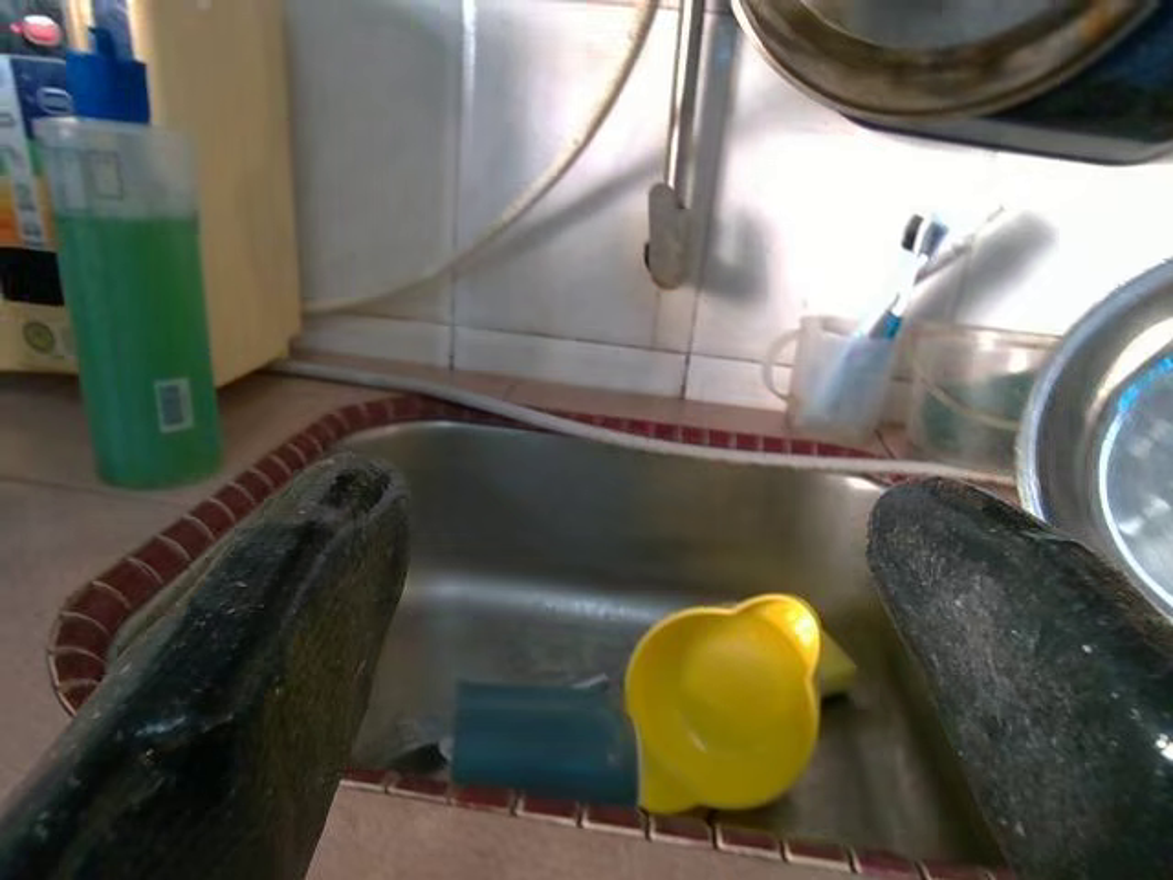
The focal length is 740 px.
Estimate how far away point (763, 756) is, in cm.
39.8
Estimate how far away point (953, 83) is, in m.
0.45
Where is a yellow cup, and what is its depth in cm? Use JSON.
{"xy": [723, 695], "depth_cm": 42.5}
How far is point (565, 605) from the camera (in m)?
0.54
